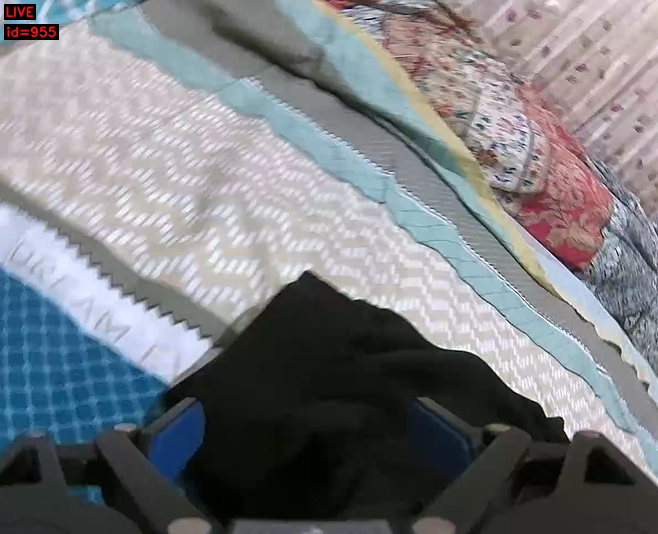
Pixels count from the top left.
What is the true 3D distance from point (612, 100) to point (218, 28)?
125.7 cm
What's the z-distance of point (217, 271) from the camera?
27.4 cm
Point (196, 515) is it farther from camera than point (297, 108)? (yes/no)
no
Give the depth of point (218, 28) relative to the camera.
54.0 cm
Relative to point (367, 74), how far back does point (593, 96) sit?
50.2 cm
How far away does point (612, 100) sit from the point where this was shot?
107.8 cm
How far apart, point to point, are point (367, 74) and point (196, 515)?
64.4 cm
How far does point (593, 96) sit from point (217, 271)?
139.4 cm
